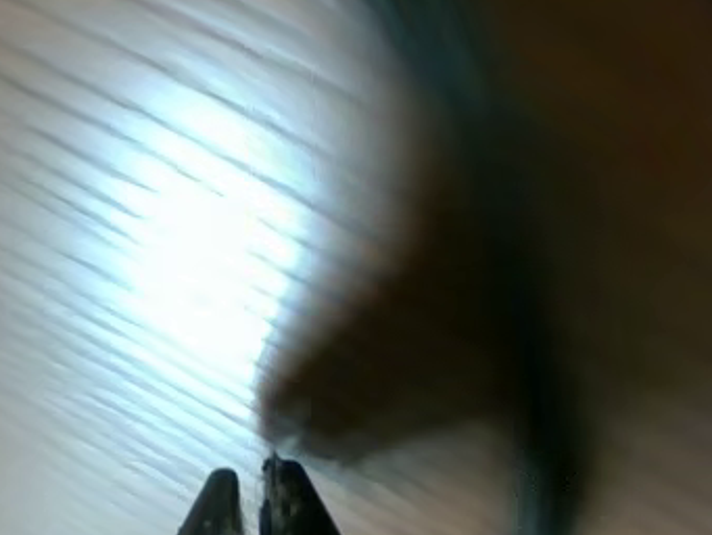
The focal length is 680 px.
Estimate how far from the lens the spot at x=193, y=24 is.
approx. 7.2 cm
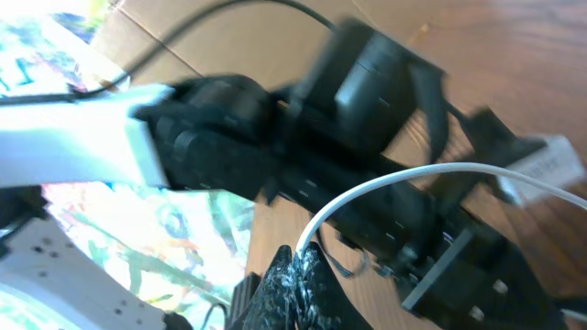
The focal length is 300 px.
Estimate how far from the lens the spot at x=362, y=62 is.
approx. 15.6 cm
